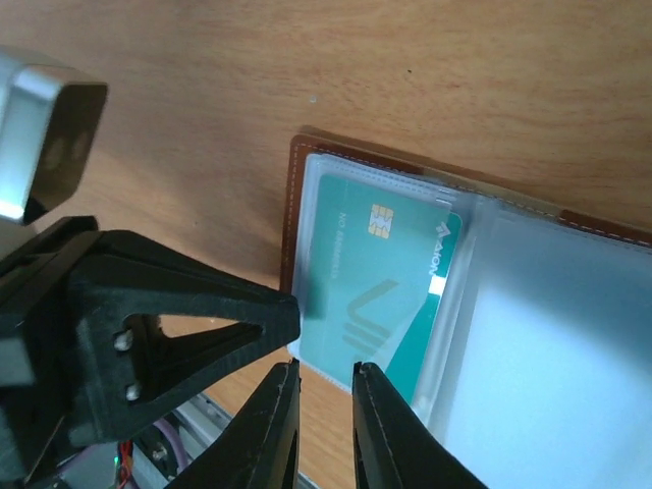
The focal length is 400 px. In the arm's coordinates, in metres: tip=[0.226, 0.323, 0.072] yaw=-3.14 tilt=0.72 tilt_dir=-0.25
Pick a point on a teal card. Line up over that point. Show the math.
Teal card: at (383, 243)
Going straight down, the gripper lands at: (429, 308)
Gap right in the image: about -0.019 m
Gap up in the image: about 0.019 m
Image right, in the arm's axes = (cos(yaw), sin(yaw)) = (cos(-3.14), sin(-3.14)) = (-1.000, -0.002)
Image up, in the arm's axes = (-sin(yaw), cos(yaw)) = (0.002, -1.000)
Move = gap right * image right + gap up * image up = -0.019 * (-1.000, -0.002) + 0.019 * (0.002, -1.000) = (0.019, -0.019) m
Target = tip + move = (0.226, 0.323) + (0.019, -0.019) = (0.245, 0.304) m
Length of the move = sqrt(0.019^2 + (-0.019)^2) = 0.027 m
Lined up before moving (within 0.02 m)? 0.027 >= 0.02, so no
